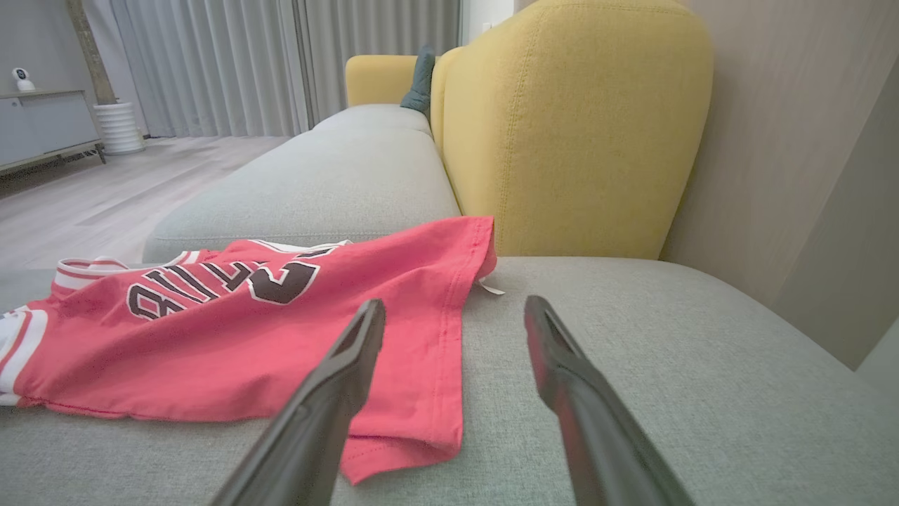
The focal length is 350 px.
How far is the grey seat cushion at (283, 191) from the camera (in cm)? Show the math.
True span ≈ 54.7 cm
Endpoints: (188, 202), (445, 174)
Span in the image = √((445 − 188)² + (202 − 174)²) = 259 px
Depth = focal length × true span ÷ span in the image = 350 × 54.7 ÷ 259 = 73.9 cm
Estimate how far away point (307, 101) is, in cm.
322.3
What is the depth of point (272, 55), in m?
3.03
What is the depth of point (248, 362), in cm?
21.9
